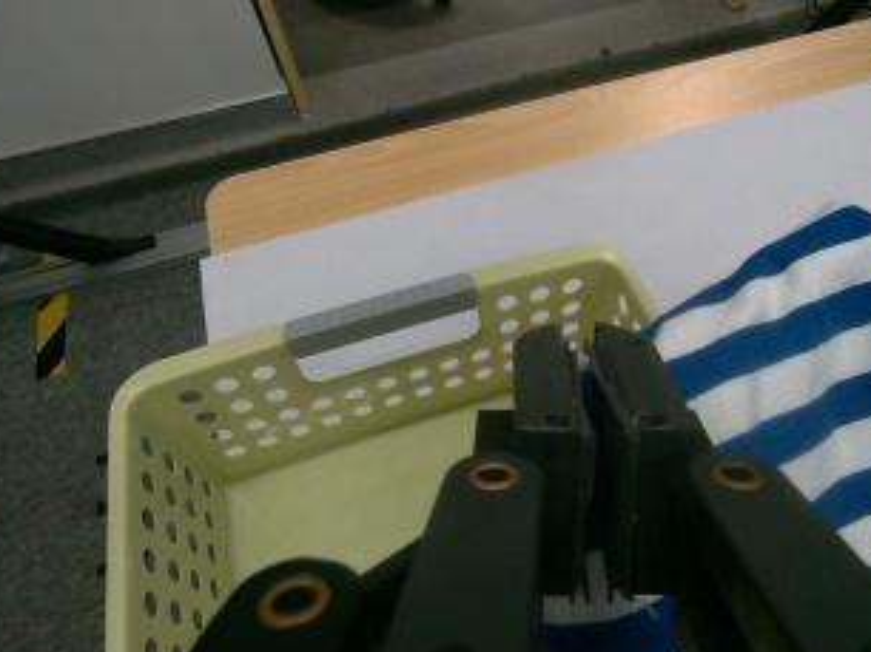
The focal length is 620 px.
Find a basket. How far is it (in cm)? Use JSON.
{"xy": [277, 465], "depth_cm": 29.8}
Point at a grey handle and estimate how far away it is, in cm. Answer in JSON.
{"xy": [442, 297], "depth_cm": 25.5}
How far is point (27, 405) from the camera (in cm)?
101.3
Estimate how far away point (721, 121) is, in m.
0.438
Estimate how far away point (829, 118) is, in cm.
43.9
